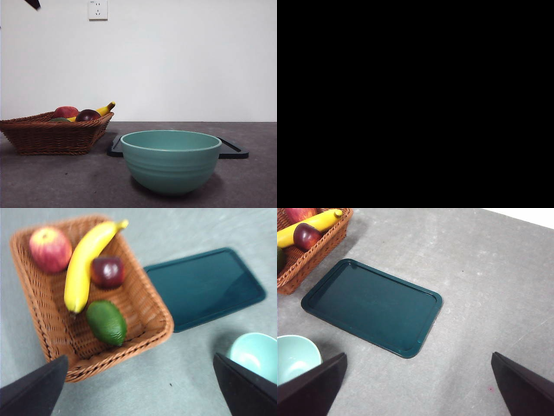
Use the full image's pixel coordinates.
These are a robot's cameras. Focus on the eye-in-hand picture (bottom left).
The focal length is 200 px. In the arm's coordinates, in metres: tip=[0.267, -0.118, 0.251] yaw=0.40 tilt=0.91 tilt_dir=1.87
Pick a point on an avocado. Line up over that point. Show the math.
Avocado: pixel (106, 322)
Where the gripper would land: (124, 403)
Offset right in the picture ≈ -0.036 m
Offset up in the picture ≈ 0.107 m
Picture right, in the arm's axes = (cos(yaw), sin(yaw)) = (cos(0.40), sin(0.40)) = (0.921, 0.389)
Picture up, in the arm's axes = (-sin(yaw), cos(yaw)) = (-0.389, 0.921)
Move = offset right · picture right + offset up · picture up = -0.036 · (0.921, 0.389) + 0.107 · (-0.389, 0.921) = (-0.075, 0.085) m
New position = tip + move = (0.267, -0.118) + (-0.075, 0.085) = (0.192, -0.033) m
Length of the move = √((-0.075)² + 0.085²) = 0.113 m
Lined up before moving (within 0.02 m)? 0.113 ≥ 0.02, so no
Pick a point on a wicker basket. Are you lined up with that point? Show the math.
Wicker basket: pixel (151, 309)
Where the gripper would land: (124, 403)
Offset right in the picture ≈ 0.039 m
Offset up in the picture ≈ 0.144 m
Picture right, in the arm's axes = (cos(yaw), sin(yaw)) = (cos(0.40), sin(0.40)) = (0.921, 0.389)
Picture up, in the arm's axes = (-sin(yaw), cos(yaw)) = (-0.389, 0.921)
Move = offset right · picture right + offset up · picture up = 0.039 · (0.921, 0.389) + 0.144 · (-0.389, 0.921) = (-0.020, 0.148) m
New position = tip + move = (0.267, -0.118) + (-0.020, 0.148) = (0.247, 0.030) m
Length of the move = √((-0.020)² + 0.148²) = 0.149 m
Lined up (within 0.02 m)? 0.149 ≥ 0.02, so no
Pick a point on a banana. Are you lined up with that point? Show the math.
Banana: pixel (85, 262)
Where the gripper would land: (124, 403)
Offset right in the picture ≈ -0.084 m
Offset up in the picture ≈ 0.225 m
Picture right, in the arm's axes = (cos(yaw), sin(yaw)) = (cos(0.40), sin(0.40)) = (0.921, 0.389)
Picture up, in the arm's axes = (-sin(yaw), cos(yaw)) = (-0.389, 0.921)
Move = offset right · picture right + offset up · picture up = -0.084 · (0.921, 0.389) + 0.225 · (-0.389, 0.921) = (-0.165, 0.175) m
New position = tip + move = (0.267, -0.118) + (-0.165, 0.175) = (0.102, 0.057) m
Length of the move = √((-0.165)² + 0.175²) = 0.241 m
Lined up (within 0.02 m)? 0.241 ≥ 0.02, so no
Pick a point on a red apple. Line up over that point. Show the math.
Red apple: pixel (50, 249)
Where the gripper would land: (124, 403)
Offset right in the picture ≈ -0.140 m
Offset up in the picture ≈ 0.227 m
Picture right, in the arm's axes = (cos(yaw), sin(yaw)) = (cos(0.40), sin(0.40)) = (0.921, 0.389)
Picture up, in the arm's axes = (-sin(yaw), cos(yaw)) = (-0.389, 0.921)
Move = offset right · picture right + offset up · picture up = -0.140 · (0.921, 0.389) + 0.227 · (-0.389, 0.921) = (-0.217, 0.155) m
New position = tip + move = (0.267, -0.118) + (-0.217, 0.155) = (0.050, 0.037) m
Length of the move = √((-0.217)² + 0.155²) = 0.267 m
Lined up before moving (within 0.02 m)? 0.267 ≥ 0.02, so no
